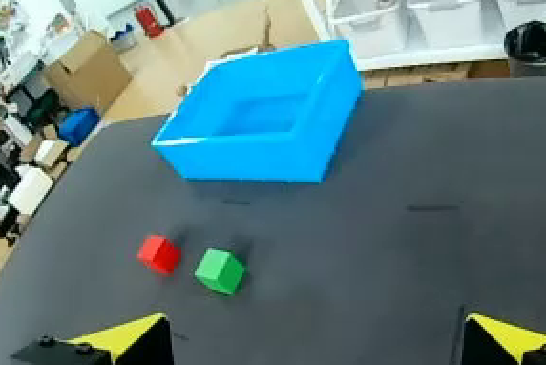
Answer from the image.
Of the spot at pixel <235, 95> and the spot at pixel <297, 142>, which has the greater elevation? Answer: The spot at pixel <297, 142>
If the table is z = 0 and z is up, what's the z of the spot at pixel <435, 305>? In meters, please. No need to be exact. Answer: About 0.00 meters
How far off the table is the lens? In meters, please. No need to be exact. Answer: About 0.27 meters
